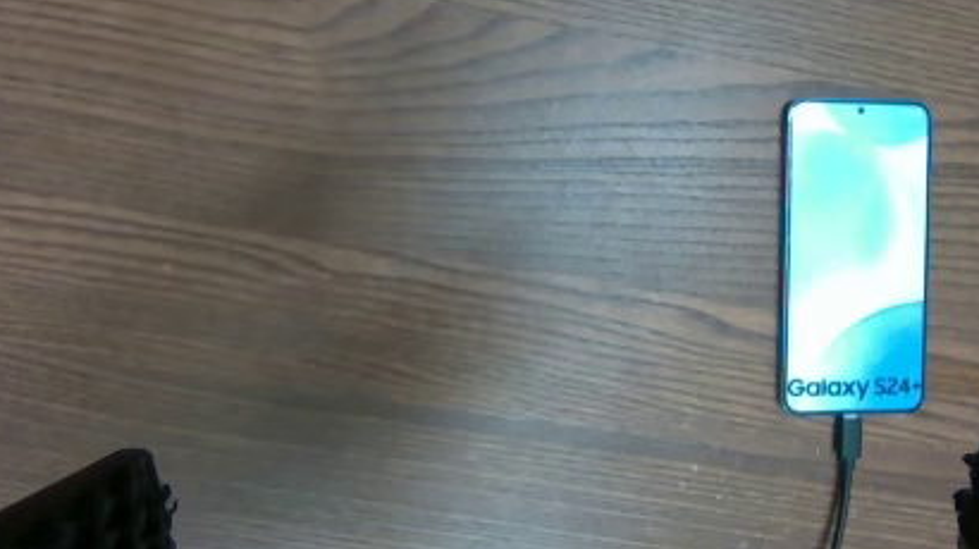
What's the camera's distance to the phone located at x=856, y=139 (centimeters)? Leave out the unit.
38.6

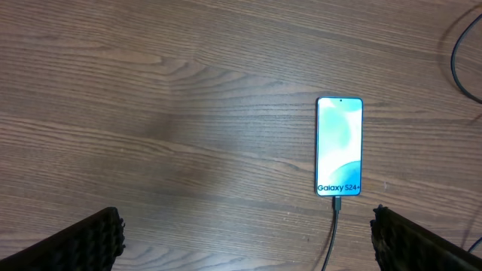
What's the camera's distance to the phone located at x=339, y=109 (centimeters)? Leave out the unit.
38.6

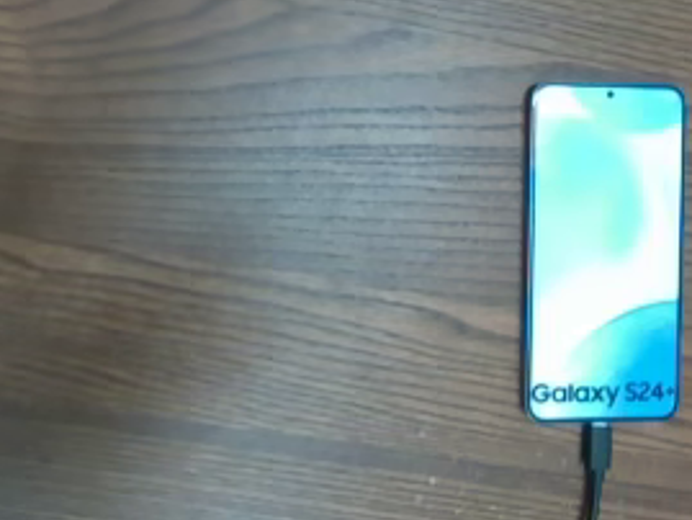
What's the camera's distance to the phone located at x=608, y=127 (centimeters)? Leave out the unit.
38.6

